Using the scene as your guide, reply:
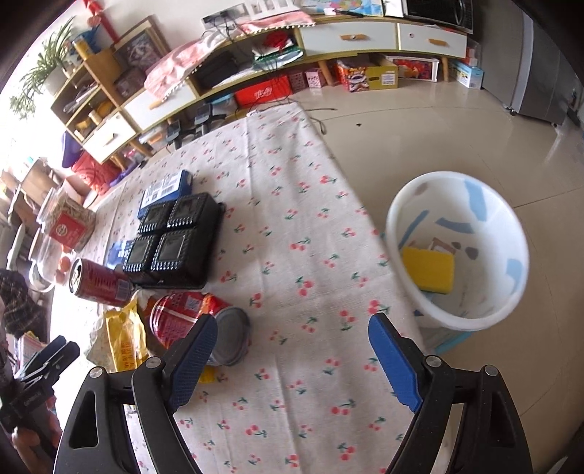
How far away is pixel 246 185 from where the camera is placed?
0.264 meters

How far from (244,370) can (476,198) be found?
335mm

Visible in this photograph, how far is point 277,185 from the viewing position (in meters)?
0.251

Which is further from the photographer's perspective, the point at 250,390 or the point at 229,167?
the point at 229,167

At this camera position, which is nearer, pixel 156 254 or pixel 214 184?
pixel 156 254

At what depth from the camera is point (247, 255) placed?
222mm

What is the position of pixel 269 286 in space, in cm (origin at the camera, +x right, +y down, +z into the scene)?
(-2.2, 2.7, 20.3)

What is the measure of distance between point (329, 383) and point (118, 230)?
1.344 ft

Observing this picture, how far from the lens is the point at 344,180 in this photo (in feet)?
0.787

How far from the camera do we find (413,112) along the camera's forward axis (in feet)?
2.327

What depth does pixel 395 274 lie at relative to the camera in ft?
0.609

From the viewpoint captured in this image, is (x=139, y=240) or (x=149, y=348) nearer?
(x=149, y=348)

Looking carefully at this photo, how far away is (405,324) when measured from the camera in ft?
0.540

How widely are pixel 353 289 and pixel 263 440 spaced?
6.19 inches

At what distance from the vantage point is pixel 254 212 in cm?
24.2

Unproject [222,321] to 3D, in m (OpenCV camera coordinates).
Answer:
(-0.054, 0.049, 0.161)

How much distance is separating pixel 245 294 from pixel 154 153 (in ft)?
4.387

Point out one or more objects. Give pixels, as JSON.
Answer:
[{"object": "bin", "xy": [511, 233]}]
